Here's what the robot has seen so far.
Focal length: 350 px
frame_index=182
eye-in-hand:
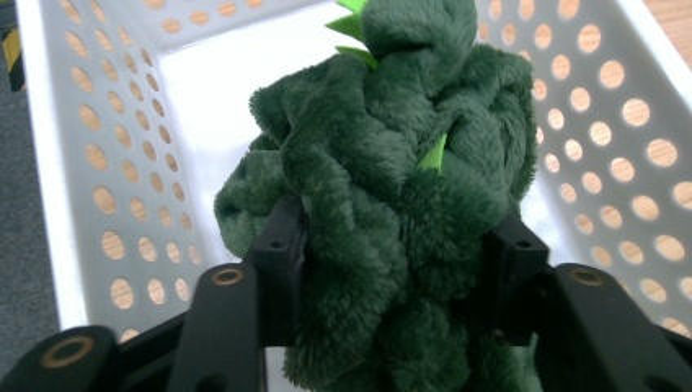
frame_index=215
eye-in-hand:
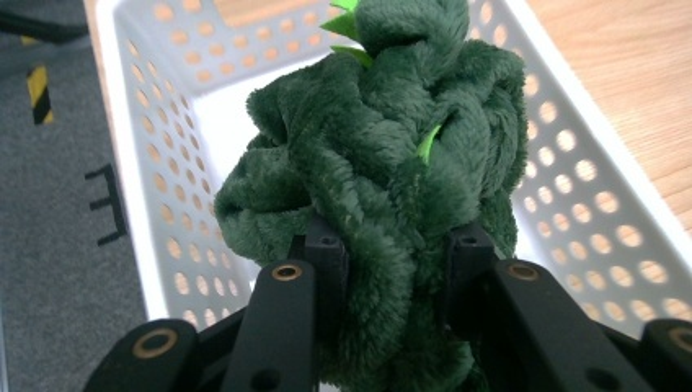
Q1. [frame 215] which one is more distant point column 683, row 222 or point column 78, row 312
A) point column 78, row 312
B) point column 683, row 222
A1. A) point column 78, row 312

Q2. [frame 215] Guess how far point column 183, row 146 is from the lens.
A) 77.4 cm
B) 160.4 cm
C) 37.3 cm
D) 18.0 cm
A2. D) 18.0 cm

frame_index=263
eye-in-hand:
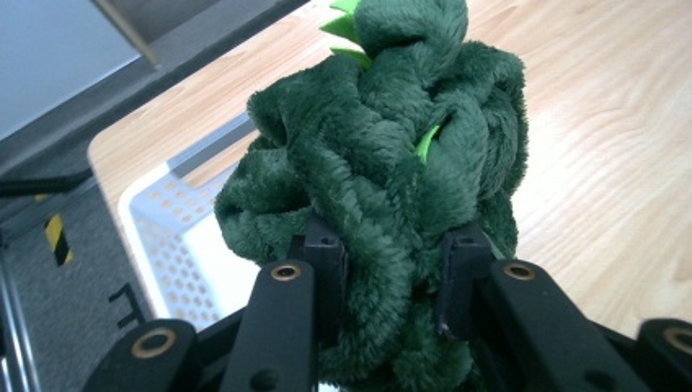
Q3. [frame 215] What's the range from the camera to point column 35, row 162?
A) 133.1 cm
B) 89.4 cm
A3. B) 89.4 cm

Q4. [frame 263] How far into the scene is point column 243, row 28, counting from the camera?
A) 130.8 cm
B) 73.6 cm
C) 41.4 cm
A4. A) 130.8 cm

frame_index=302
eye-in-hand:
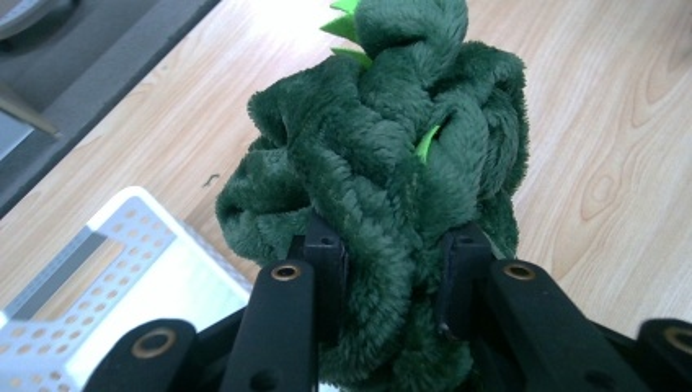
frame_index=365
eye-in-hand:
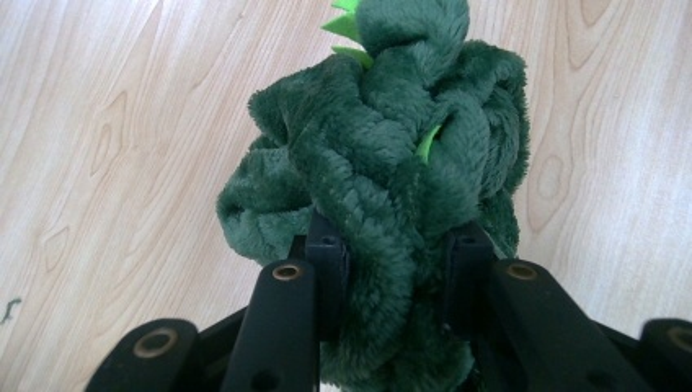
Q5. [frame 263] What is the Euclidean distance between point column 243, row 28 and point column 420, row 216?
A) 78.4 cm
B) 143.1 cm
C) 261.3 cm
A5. B) 143.1 cm

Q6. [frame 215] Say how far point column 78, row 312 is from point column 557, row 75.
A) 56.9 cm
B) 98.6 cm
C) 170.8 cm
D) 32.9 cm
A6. B) 98.6 cm

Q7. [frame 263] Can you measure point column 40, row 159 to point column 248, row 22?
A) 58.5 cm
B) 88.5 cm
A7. B) 88.5 cm

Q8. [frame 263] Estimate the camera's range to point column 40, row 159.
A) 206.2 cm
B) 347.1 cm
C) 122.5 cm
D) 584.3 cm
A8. C) 122.5 cm

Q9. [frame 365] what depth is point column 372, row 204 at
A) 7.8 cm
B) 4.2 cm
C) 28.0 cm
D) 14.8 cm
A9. A) 7.8 cm

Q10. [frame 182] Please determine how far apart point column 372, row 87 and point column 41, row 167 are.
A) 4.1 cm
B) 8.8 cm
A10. B) 8.8 cm

